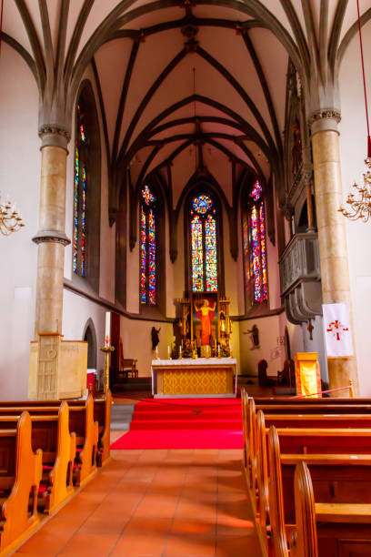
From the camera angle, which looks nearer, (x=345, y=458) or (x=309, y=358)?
(x=345, y=458)

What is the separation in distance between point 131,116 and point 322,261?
34.1 feet

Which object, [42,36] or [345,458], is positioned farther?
[42,36]

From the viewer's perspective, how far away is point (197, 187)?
24.7m

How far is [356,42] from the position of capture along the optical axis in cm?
1142

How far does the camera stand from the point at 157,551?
11.2 feet

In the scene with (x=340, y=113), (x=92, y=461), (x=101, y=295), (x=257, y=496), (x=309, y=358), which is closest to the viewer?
(x=257, y=496)

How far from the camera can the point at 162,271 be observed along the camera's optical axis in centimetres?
2302

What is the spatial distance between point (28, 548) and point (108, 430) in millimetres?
3053

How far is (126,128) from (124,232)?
177 inches

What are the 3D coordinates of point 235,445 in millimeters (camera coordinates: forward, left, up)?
(7605, -849, -2859)

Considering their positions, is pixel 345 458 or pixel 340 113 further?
pixel 340 113

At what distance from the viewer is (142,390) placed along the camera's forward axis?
15414 mm

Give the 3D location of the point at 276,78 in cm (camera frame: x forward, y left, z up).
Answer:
(1505, -310, 677)

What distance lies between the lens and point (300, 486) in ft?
5.77

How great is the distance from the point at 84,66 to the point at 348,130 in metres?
7.16

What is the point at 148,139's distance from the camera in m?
19.3

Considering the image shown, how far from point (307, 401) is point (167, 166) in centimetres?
1860

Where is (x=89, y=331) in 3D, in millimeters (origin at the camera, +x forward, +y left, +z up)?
(14672, 3171, -1758)

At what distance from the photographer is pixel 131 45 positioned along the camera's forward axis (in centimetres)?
1473

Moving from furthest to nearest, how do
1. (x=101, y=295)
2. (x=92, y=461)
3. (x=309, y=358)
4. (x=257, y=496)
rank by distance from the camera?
(x=101, y=295) → (x=309, y=358) → (x=92, y=461) → (x=257, y=496)

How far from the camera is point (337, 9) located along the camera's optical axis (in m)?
10.6

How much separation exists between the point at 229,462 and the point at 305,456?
3.87 m
